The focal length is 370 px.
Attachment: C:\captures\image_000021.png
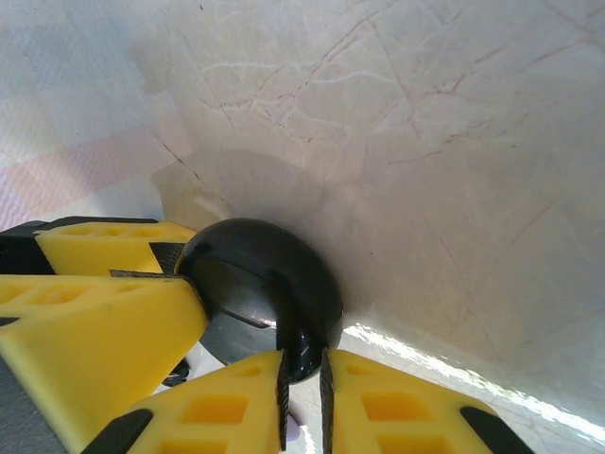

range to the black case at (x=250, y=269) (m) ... 0.09
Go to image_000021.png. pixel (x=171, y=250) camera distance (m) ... 0.12
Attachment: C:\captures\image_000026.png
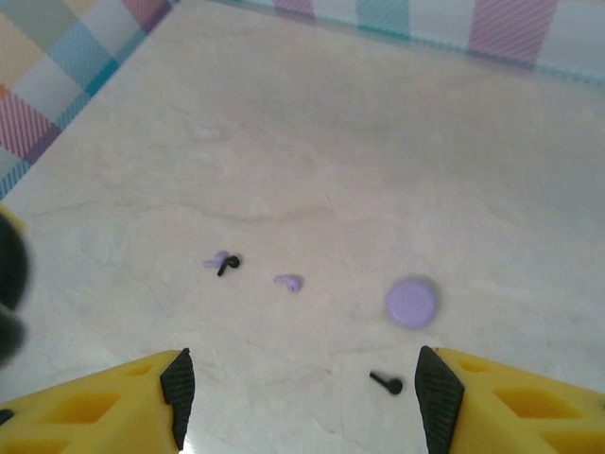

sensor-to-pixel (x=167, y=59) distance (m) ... 0.67
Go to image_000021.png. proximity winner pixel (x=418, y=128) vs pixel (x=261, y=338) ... pixel (x=418, y=128)
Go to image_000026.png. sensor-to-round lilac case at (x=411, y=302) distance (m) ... 0.37
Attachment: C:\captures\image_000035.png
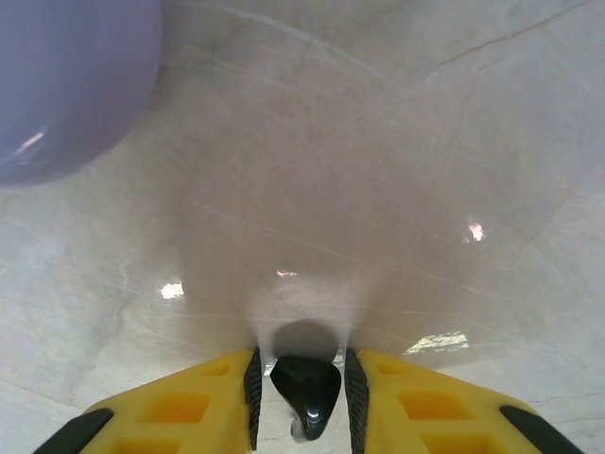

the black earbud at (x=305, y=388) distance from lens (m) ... 0.08
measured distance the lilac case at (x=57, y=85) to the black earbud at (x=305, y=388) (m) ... 0.07
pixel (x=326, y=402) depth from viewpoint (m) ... 0.09
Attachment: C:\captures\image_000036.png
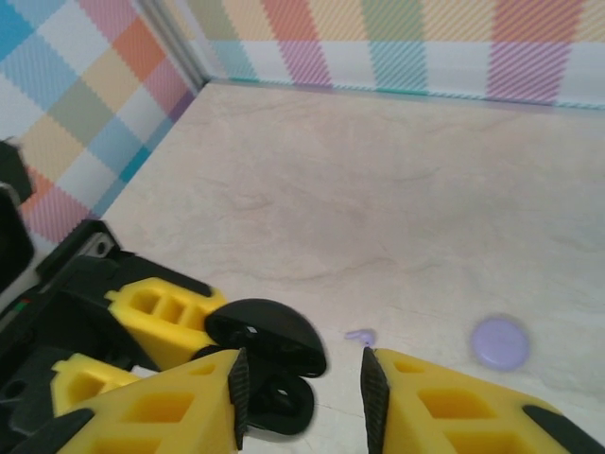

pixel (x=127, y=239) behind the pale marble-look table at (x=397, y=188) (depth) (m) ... 0.13
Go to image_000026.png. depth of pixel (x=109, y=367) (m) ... 0.45
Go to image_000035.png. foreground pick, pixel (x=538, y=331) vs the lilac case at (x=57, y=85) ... lilac case at (x=57, y=85)
